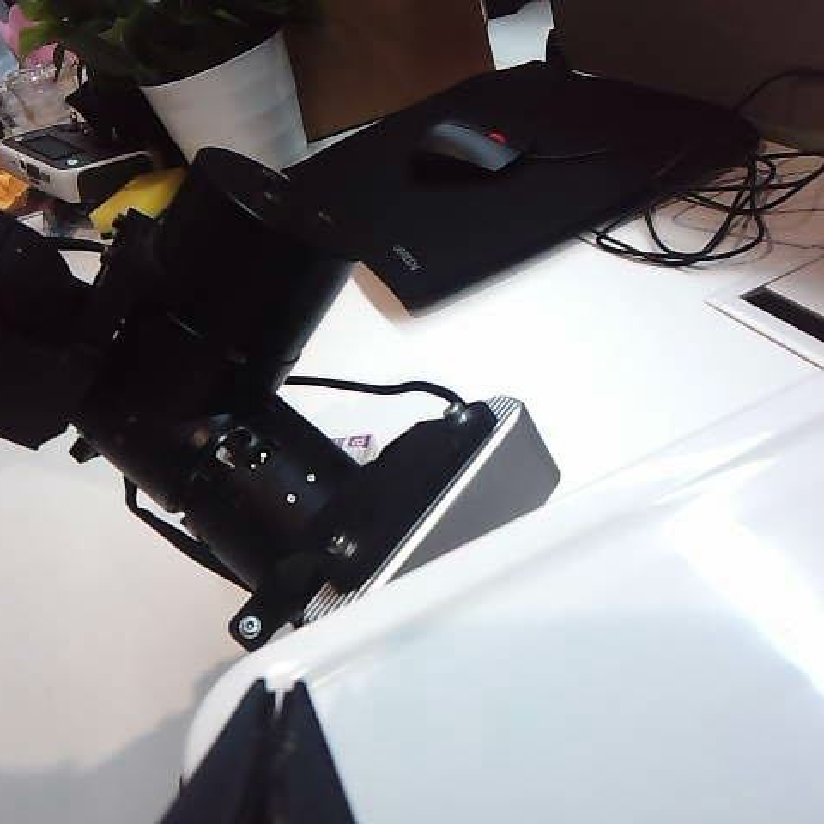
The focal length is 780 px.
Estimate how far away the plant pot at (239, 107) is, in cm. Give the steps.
True size ≈ 13.6 cm
Edge pixels: (175, 142), (294, 94)
Size in pixels = √((294 − 175)² + (142 − 94)²) = 128 px
Depth = focal length × true size / size in pixels = 780 × 13.6 / 128 = 82.9 cm
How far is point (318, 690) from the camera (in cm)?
13.1
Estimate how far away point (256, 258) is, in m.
0.225
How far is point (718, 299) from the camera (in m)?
0.452
